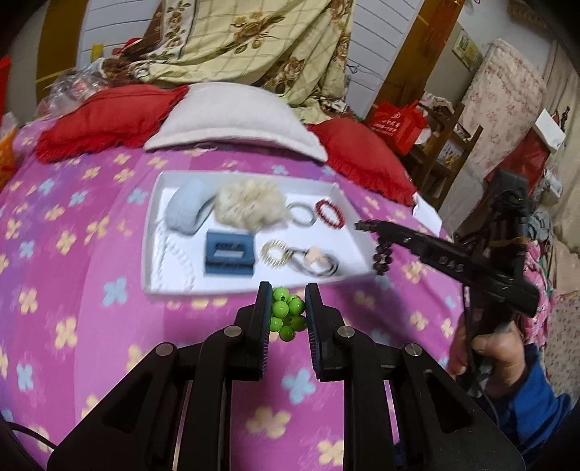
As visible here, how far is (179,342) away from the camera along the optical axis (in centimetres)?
19.7

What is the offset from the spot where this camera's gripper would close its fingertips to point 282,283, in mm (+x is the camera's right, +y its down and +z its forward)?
(-5, 26, 159)

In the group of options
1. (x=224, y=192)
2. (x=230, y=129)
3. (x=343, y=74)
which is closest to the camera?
(x=224, y=192)

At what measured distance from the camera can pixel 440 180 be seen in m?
1.245

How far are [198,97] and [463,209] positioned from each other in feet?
6.115

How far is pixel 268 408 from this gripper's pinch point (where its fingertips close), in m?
0.150

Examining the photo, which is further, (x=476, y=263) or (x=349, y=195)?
(x=349, y=195)

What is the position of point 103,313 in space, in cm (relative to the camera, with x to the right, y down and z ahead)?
(-20.6, 8.6, 17.6)

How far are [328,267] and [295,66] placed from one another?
0.930 m

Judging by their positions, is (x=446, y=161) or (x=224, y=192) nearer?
(x=224, y=192)

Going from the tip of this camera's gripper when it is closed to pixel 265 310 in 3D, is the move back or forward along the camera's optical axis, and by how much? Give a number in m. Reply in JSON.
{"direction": "back", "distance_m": 0.040}

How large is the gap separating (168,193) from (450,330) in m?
0.578

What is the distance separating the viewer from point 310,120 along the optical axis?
0.934m

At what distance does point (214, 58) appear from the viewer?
26.53 inches

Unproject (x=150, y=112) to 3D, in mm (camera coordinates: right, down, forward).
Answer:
(-312, -287, 383)

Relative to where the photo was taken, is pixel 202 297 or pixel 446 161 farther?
pixel 446 161

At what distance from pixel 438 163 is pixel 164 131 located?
1391 millimetres

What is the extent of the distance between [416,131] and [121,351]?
4.868 ft

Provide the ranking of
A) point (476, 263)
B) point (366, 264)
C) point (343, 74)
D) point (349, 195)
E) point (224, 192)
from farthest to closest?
point (343, 74) > point (349, 195) > point (366, 264) > point (224, 192) > point (476, 263)

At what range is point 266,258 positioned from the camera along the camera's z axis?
0.996ft

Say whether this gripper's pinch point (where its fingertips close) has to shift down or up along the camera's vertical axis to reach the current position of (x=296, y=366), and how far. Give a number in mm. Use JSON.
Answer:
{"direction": "down", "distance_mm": 111}

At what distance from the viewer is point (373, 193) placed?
1.851ft

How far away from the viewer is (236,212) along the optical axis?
310 mm

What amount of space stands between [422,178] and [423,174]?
2.5 cm

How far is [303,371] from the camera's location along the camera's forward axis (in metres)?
0.219

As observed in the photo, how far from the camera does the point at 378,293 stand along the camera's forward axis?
331 mm

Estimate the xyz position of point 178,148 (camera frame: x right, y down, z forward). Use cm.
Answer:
(-23.5, -19.1, 41.6)
